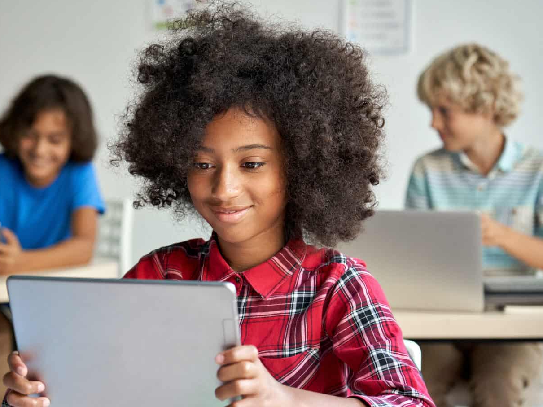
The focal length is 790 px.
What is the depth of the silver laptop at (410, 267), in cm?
177.7
